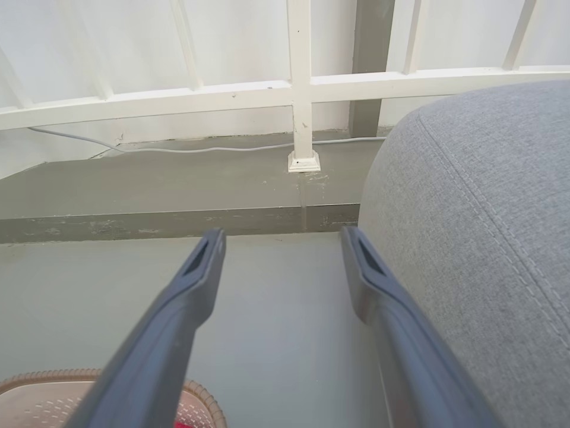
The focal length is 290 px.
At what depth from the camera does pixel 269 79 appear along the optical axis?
0.778m

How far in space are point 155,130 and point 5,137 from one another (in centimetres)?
37.9

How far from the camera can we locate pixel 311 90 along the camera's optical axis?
55.2cm

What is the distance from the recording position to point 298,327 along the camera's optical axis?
0.459 metres

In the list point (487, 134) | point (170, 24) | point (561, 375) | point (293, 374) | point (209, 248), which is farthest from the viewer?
point (170, 24)

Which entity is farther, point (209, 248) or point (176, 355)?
point (209, 248)

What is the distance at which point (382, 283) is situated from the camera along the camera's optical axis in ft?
0.270

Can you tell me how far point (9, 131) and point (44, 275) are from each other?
1.401 ft

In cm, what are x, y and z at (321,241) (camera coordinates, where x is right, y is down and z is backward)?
(7.3, 5.7, -58.9)

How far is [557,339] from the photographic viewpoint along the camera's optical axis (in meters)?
0.124

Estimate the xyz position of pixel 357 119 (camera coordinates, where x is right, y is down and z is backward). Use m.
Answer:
(0.191, -0.249, -0.771)

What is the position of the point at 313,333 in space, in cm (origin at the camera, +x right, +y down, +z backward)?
(4.3, 18.6, -45.2)

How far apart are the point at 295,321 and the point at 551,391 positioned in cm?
37.7

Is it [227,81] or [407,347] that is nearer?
[407,347]

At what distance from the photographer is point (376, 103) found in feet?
2.445

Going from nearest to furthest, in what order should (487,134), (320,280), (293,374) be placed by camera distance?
1. (487,134)
2. (293,374)
3. (320,280)

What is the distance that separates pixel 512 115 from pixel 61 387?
497 millimetres

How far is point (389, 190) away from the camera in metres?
0.275

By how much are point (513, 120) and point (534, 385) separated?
18.4 cm

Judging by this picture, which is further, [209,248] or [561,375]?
[561,375]

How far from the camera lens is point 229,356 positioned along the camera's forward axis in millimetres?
431

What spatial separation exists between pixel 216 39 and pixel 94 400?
0.829 metres

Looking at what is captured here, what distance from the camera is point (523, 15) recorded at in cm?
47.8
